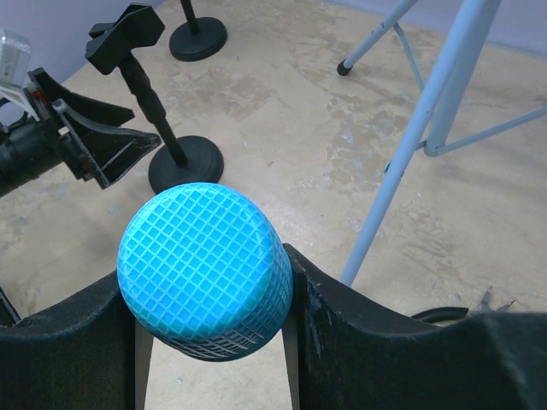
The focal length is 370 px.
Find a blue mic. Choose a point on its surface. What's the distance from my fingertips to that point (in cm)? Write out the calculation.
Where the fingertips would meet: at (218, 248), depth ≈ 15.0 cm
Blue mic: at (204, 257), depth ≈ 8.3 cm
Ahead = object depth − fingertip depth = 8.3 − 15.0 = -6.7 cm
Right of the fingertips ≈ -0.2 cm
Down from the fingertips ≈ -0.5 cm
Straight-line distance = √(ahead² + right² + down²) = √((-6.7)² + (-0.2)² + (-0.5)²) = 6.7 cm
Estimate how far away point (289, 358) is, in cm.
11.9
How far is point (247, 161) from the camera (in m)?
0.515
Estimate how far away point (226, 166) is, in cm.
51.9
